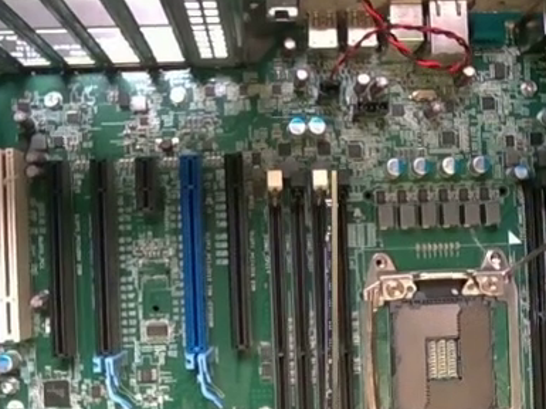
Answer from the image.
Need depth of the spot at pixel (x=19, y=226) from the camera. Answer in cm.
25 cm

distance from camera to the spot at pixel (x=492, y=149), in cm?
27 cm

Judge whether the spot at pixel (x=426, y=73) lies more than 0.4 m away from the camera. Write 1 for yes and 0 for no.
0

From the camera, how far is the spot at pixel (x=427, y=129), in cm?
27 cm

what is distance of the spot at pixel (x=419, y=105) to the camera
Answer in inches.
11 in

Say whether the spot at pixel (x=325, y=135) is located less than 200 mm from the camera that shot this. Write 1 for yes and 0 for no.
0

